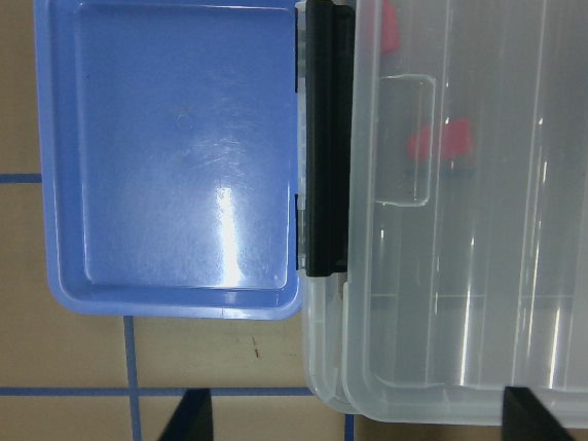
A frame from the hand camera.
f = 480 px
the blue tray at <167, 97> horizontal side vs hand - left
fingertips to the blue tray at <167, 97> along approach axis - 13.1 inches
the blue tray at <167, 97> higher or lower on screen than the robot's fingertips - higher
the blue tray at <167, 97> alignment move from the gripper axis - 6.7 inches left; 5.8 inches up
